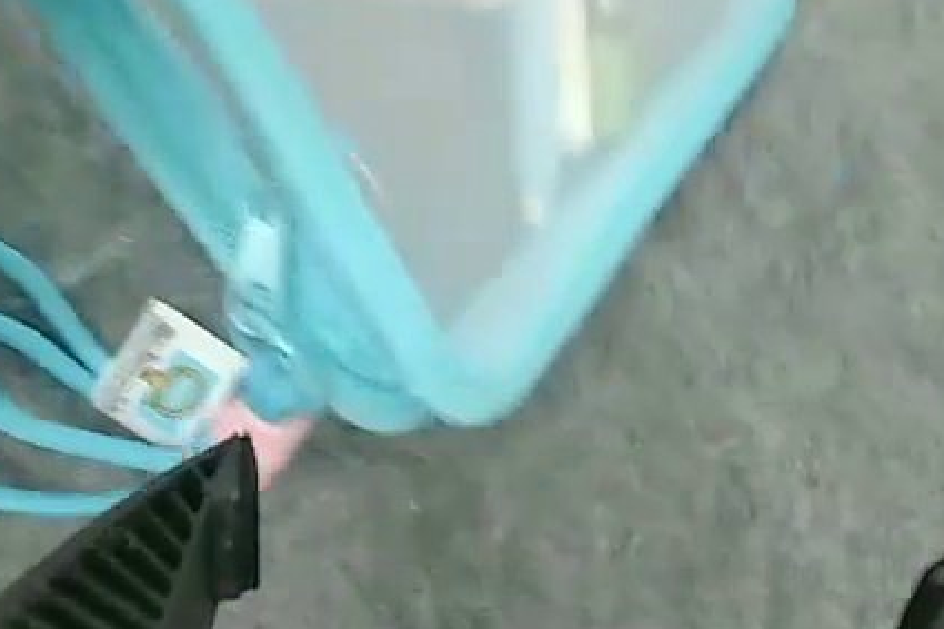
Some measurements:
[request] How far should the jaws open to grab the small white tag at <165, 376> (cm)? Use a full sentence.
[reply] From the image, the width of the small white tag at <165, 376> is estimated at 2.8cm.
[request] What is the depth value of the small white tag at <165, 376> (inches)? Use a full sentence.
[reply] The small white tag at <165, 376> lies at roughly 9.4in from the camera.
